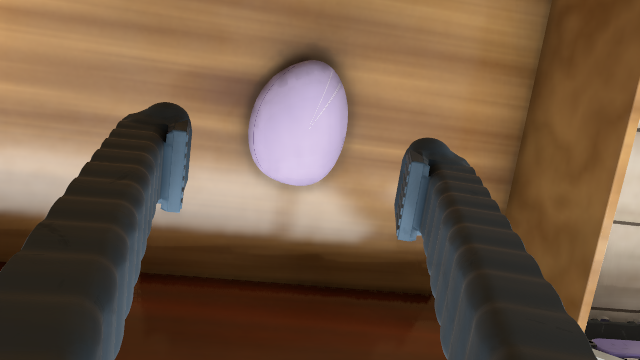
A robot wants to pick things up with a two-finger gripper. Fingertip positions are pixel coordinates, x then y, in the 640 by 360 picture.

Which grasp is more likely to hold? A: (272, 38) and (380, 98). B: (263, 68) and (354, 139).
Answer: B

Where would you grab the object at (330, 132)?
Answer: [[235, 107], [356, 131]]

